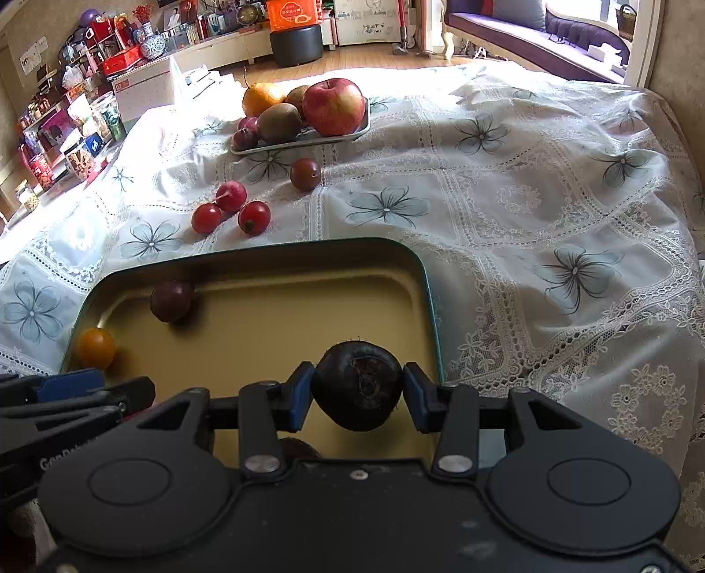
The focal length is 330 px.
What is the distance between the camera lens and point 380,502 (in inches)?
1.86

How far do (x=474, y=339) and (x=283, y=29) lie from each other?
262.2 centimetres

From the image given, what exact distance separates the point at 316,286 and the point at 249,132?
255 millimetres

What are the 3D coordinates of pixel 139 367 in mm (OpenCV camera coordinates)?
(-186, 65, 225)

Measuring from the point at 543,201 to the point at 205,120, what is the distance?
543 mm

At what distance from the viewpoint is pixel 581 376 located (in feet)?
0.456

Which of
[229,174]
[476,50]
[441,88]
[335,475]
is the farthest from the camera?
[476,50]

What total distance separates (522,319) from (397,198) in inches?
6.85

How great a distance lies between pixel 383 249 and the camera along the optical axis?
0.238 meters

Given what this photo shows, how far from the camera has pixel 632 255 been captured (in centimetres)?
16.7

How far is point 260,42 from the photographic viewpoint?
206.1cm

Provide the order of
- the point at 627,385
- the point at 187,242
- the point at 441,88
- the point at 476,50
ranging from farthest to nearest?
the point at 476,50 → the point at 441,88 → the point at 187,242 → the point at 627,385

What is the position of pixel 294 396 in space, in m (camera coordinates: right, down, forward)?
(-0.021, 0.033, 0.096)

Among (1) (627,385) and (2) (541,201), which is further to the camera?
(2) (541,201)

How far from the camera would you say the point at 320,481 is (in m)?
0.052

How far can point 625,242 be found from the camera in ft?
0.611

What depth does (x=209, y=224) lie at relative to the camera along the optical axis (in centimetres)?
32.9

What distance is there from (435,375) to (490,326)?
0.163 feet

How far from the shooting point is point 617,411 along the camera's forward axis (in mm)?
108

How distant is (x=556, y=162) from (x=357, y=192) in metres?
0.217

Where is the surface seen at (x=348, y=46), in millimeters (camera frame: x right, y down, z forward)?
(-109, -2090, 2263)

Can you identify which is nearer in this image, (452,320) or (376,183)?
(452,320)
